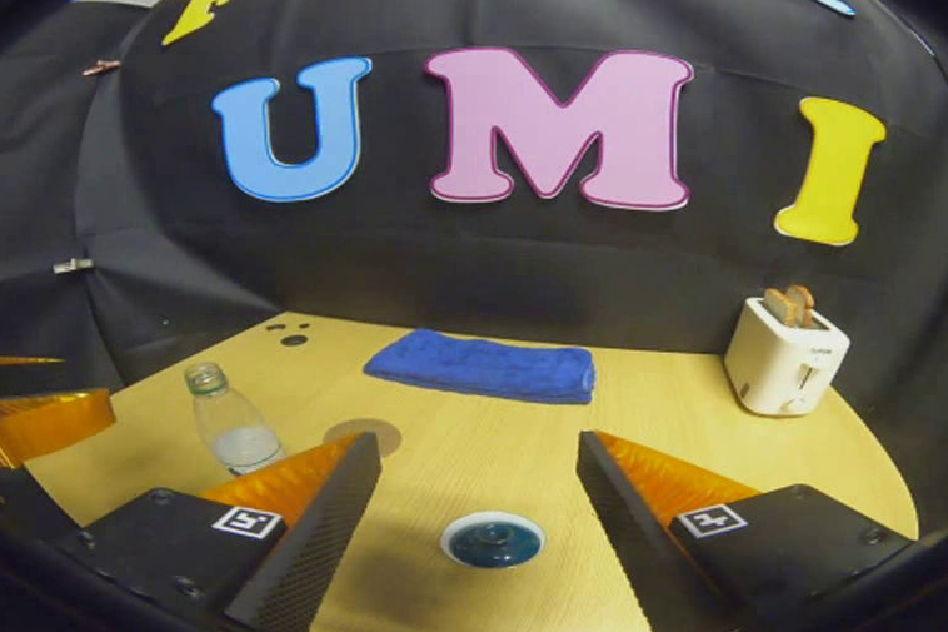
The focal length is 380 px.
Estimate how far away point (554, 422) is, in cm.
50.9
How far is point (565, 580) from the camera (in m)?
0.25
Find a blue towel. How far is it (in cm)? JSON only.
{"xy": [434, 362], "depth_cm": 63.4}
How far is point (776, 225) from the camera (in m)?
0.45
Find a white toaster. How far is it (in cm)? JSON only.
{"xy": [784, 358], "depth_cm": 39.7}
